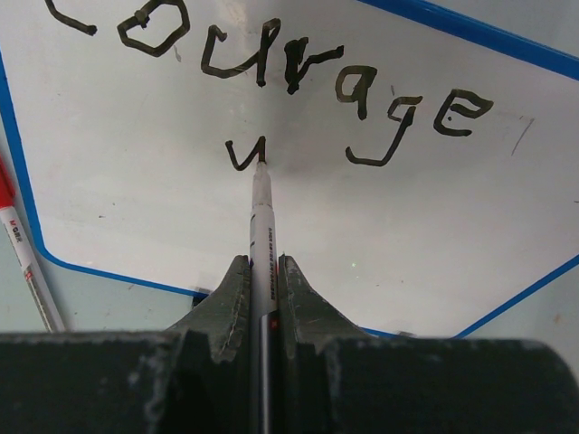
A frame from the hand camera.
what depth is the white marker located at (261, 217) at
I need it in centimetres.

Its depth is about 15.1 cm.

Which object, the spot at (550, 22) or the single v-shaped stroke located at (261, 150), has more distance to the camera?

The spot at (550, 22) lies farther out.

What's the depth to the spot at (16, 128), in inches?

6.5 in or so.

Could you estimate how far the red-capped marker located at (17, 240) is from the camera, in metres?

Estimated at 0.249 m.

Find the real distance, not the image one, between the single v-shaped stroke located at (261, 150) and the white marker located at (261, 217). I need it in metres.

They're about 0.037 m apart.

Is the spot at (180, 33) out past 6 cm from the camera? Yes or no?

Yes

